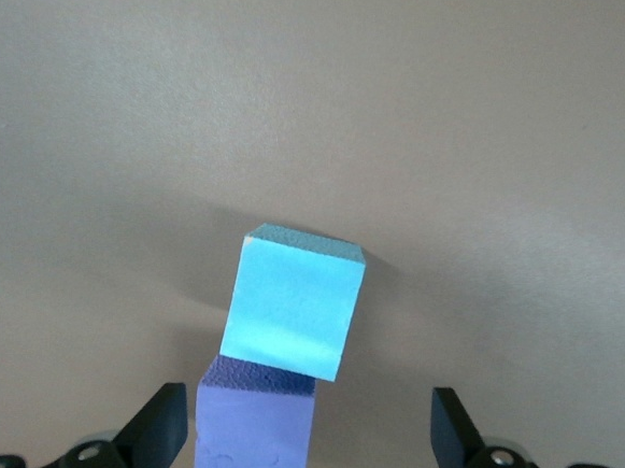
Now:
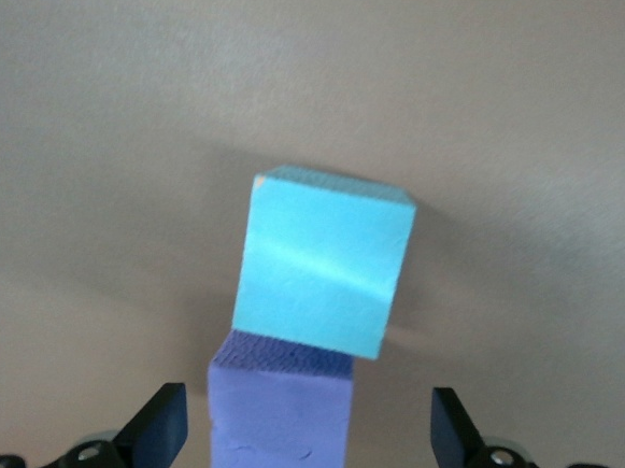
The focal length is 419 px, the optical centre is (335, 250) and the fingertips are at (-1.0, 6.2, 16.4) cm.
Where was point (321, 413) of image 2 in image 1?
[288, 426]
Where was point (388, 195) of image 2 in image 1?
[346, 253]
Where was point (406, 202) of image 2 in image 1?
[359, 260]
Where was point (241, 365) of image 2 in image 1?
[224, 385]
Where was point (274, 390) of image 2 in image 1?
[251, 406]
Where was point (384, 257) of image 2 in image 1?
[341, 301]
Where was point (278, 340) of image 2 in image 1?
[255, 365]
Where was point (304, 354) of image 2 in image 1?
[276, 377]
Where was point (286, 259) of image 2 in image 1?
[266, 301]
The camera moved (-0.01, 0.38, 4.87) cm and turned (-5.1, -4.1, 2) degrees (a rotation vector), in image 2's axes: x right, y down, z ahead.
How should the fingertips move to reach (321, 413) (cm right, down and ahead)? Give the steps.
Match in image 1: (288, 426)
Lens distortion: small
Corrected for the turn = (288, 426) rotated by (5.1, 4.1, -2) degrees = (325, 384)
Disparity in y = 384 - 413 = -29 px
Pixels from centre = 384 - 250 = 134 px
Depth = (focal length * move down - pixels from centre * move ahead) / disparity = (419 * 0.38 - 134 * 4.87) / (-29) = (159.22 - 652.58) / (-29) = -493.36 / (-29) = 17.0 cm
Right of the camera = (x - centre x) * depth / focal length = (321 - 335) * 17.0 / 419 = -0.6 cm
Down from the camera = (y - centre y) * depth / focal length = (413 - 250) * 17.0 / 419 = 6.6 cm
Offset = (right, down, depth) - fingertips = (-0.6, 6.6, 17.0) - (-1.0, 6.2, 16.4) = (0.4, 0.4, 0.6) cm
Is that point where the fingertips would close? maybe
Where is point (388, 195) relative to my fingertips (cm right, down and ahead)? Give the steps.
Match in image 1: (346, 253)
Lens distortion: small
Corrected for the turn = (346, 253) rotated by (5.1, 4.1, -2) degrees = (376, 215)
Disparity in y = 215 - 195 = 20 px
Pixels from centre = 215 - 250 = -35 px
Depth = (focal length * move down - pixels from centre * move ahead) / disparity = (419 * 0.38 - (-35) * 4.87) / 20 = (159.22 - (-170.45)) / 20 = 329.67 / 20 = 16.5 cm
Right of the camera = (x - centre x) * depth / focal length = (388 - 335) * 16.5 / 419 = 2.1 cm
Down from the camera = (y - centre y) * depth / focal length = (195 - 250) * 16.5 / 419 = -2.2 cm
Offset = (right, down, depth) - fingertips = (2.1, -2.2, 16.5) - (-1.0, 6.2, 16.4) = (3.1, -8.4, 0.1) cm
Is that point where the fingertips would close? no
